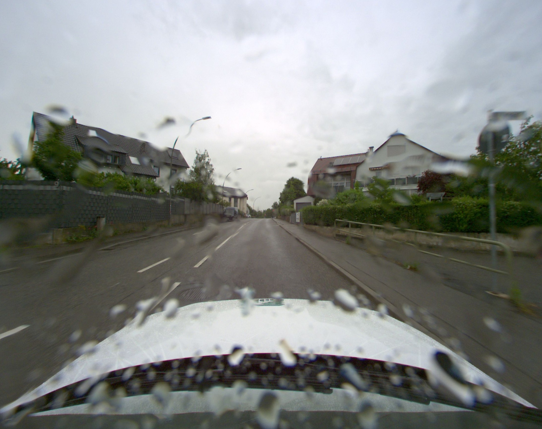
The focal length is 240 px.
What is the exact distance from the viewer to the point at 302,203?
3932 centimetres

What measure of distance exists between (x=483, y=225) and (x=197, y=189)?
83.4 ft

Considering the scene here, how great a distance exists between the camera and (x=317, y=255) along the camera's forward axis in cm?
806

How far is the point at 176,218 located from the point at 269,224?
11.2 meters

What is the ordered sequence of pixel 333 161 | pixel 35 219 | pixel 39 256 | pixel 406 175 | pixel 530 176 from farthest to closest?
1. pixel 333 161
2. pixel 406 175
3. pixel 530 176
4. pixel 35 219
5. pixel 39 256

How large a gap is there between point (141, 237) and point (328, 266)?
38.1 ft

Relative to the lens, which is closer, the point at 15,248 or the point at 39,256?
the point at 39,256

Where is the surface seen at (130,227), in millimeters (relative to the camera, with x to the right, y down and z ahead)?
(-9134, 852, 15034)

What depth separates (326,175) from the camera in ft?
118

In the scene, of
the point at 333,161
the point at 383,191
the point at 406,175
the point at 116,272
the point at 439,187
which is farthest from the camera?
the point at 333,161

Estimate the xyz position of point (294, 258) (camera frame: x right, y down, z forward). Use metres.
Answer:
(0.76, 1.40, 7.71)

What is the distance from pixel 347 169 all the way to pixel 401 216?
2400 cm

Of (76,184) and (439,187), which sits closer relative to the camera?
(76,184)

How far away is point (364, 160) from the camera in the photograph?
102ft

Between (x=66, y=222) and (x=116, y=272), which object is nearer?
(x=116, y=272)

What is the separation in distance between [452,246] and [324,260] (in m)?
7.92

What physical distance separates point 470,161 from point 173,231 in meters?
20.0

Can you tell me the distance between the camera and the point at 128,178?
25135 mm

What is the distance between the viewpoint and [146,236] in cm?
1434

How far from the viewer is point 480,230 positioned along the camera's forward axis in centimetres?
1123

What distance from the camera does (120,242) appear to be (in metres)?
11.3

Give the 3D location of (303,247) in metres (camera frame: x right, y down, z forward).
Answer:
(1.33, 1.37, 10.01)

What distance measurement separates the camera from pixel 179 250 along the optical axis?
966 cm
